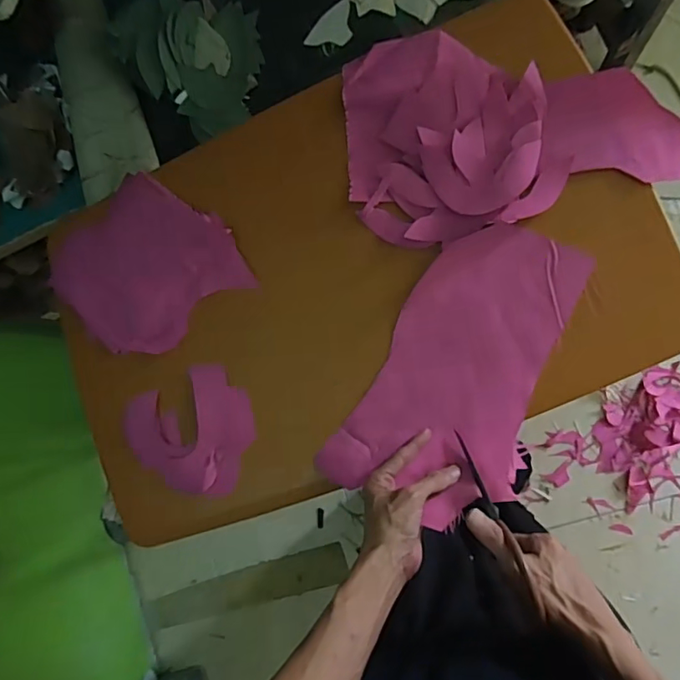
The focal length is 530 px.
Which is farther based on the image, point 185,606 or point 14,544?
point 185,606

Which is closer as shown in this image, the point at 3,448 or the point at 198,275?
the point at 198,275

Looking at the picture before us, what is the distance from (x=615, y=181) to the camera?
0.588 metres

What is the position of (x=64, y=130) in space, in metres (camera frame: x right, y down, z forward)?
(-0.427, -0.325, 0.815)

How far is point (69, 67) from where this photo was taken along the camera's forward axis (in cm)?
77.7

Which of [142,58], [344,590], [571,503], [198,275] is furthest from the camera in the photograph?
[571,503]

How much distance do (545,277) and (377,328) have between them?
0.664 feet

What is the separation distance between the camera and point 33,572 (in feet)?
3.838

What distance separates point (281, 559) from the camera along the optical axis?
1382mm

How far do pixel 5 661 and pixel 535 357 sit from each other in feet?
4.148

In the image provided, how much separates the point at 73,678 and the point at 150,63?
1.362 meters

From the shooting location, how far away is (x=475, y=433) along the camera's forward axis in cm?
57.3

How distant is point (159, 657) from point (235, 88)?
141.7 cm

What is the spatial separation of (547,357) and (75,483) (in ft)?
3.721

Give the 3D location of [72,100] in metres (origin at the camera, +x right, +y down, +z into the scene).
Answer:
(-0.402, -0.359, 0.789)

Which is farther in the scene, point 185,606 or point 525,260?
point 185,606

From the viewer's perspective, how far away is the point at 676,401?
119.1 centimetres

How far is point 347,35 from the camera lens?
2.498 ft

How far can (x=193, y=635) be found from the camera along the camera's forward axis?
1.425 metres

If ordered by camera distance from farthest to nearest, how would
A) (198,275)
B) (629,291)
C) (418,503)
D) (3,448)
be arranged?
(3,448) → (198,275) → (629,291) → (418,503)

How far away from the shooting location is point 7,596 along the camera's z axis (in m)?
1.118

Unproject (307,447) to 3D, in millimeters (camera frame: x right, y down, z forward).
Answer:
(-40, 132, 648)

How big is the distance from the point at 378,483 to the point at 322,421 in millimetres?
129
